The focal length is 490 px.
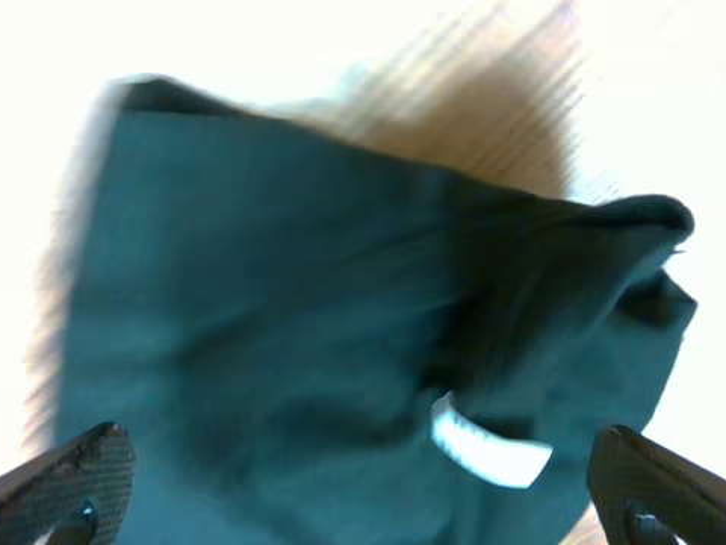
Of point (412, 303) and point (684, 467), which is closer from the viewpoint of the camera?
point (684, 467)

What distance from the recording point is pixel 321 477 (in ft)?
0.536

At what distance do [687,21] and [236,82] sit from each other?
0.476ft

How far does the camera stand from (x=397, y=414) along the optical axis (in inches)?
6.44

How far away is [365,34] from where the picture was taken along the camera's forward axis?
0.155 m

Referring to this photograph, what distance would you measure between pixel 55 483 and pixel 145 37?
139 mm

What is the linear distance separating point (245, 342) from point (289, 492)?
2.06 inches

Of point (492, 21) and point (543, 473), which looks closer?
point (492, 21)

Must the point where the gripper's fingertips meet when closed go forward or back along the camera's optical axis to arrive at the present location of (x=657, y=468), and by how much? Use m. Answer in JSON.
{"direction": "back", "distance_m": 0.020}

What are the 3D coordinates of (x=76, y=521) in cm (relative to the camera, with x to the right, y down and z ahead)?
(-4.7, 4.1, 8.0)

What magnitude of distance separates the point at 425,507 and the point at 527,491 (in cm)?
3.7

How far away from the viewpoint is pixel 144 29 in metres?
0.156

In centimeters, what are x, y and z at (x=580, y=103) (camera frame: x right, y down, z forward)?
(7.3, -5.6, 16.3)

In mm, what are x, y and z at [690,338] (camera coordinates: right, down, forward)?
(133, 27, 199)

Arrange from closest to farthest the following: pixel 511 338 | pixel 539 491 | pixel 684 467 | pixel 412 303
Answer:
pixel 684 467
pixel 511 338
pixel 412 303
pixel 539 491

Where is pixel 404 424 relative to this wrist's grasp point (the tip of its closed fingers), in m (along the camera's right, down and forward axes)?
(0.015, 0.016, 0.069)

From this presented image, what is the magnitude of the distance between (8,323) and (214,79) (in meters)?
0.134

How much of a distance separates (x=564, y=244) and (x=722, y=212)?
0.085 meters

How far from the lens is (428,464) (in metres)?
0.170

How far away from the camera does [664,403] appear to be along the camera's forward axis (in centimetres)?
21.2

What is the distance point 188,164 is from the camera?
6.34 inches

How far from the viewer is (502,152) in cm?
17.0

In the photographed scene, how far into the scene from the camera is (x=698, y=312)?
0.195 metres

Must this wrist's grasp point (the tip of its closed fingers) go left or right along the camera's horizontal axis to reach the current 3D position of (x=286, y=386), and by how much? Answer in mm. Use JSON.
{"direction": "left", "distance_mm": 25}

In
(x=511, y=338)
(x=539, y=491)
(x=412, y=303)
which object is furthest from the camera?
(x=539, y=491)

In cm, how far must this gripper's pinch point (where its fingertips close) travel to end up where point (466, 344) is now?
6.7

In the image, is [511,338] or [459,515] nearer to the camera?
[511,338]
